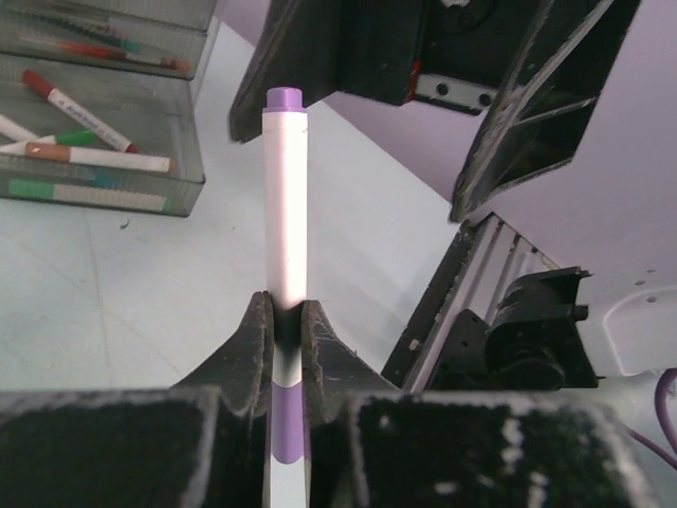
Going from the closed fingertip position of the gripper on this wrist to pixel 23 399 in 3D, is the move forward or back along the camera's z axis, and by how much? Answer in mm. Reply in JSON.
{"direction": "back", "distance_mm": 116}

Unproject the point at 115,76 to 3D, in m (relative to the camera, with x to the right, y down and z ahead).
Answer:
(-0.208, -0.165, 0.405)

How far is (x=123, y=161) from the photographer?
0.38 m

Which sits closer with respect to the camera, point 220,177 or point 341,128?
point 220,177

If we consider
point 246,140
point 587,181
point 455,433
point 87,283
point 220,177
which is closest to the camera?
point 455,433

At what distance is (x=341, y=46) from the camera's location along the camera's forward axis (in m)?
0.22

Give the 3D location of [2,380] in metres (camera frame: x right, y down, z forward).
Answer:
(-0.209, 0.079, 0.263)

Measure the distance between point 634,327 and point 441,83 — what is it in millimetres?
210

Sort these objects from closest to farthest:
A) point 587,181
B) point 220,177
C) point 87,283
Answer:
1. point 87,283
2. point 220,177
3. point 587,181

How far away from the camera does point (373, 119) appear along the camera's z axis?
0.66 m

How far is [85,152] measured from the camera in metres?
0.36

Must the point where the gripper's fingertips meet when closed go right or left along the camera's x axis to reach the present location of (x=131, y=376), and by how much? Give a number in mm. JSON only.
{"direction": "left", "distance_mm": 129}

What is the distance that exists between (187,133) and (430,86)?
0.957 ft

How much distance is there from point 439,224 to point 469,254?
5.3cm

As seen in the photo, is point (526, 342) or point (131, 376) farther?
point (526, 342)

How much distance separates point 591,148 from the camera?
0.57 meters

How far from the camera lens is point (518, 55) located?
0.14 m

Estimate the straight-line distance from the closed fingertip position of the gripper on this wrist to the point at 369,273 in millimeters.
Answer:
332

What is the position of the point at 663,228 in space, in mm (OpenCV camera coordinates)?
(393, -31, 584)

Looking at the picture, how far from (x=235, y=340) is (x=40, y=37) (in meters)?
0.38

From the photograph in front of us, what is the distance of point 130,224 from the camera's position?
372 millimetres

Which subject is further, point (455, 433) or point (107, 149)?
point (107, 149)

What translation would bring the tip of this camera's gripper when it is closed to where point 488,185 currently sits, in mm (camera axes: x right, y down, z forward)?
(63, -40, 2)

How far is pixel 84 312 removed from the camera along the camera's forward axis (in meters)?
0.31

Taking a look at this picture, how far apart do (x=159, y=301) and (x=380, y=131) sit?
0.44 m

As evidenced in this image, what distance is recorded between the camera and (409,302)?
482mm

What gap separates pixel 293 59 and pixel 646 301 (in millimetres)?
267
